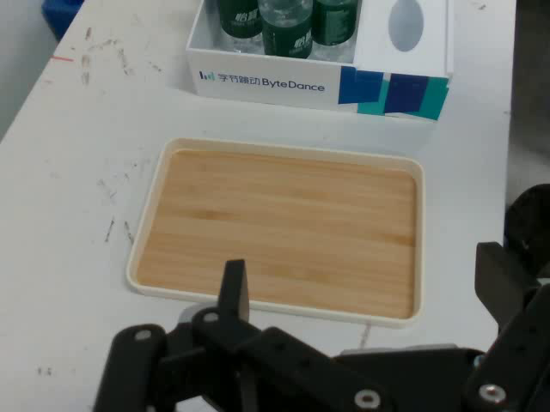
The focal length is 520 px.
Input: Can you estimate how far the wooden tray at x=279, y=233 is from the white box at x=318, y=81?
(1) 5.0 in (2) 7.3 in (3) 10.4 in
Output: (2)
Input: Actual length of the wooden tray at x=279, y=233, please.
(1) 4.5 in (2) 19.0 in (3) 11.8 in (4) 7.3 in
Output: (3)
